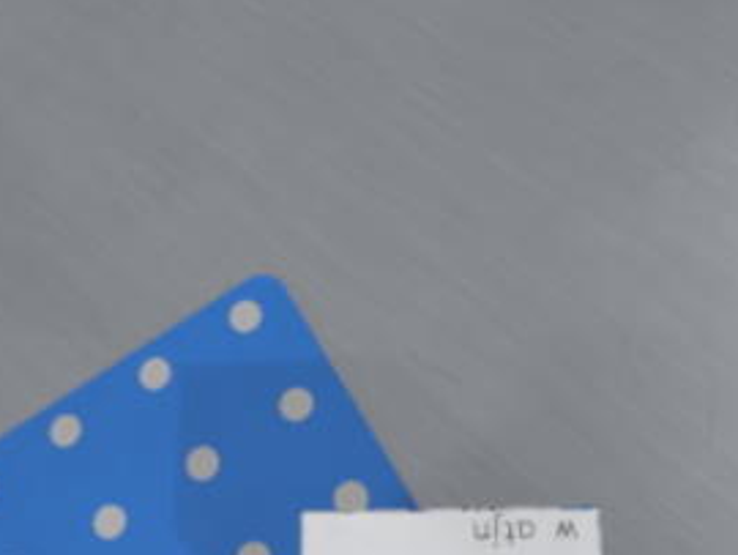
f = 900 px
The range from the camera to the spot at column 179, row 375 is 32.8 centimetres.
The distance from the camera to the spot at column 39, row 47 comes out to 39.6 centimetres.
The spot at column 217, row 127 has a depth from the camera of 36.5 centimetres.
